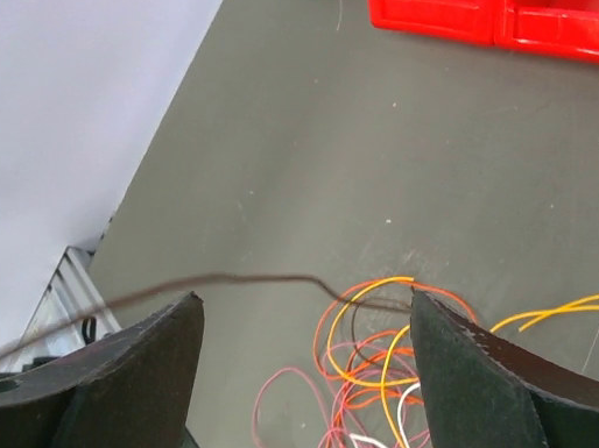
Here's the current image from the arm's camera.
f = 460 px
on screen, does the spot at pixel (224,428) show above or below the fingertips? below
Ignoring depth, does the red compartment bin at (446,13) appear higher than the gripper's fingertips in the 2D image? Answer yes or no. yes
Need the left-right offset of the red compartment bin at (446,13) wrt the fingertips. 10.2 centimeters right
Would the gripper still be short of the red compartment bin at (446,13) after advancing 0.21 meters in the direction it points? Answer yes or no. yes
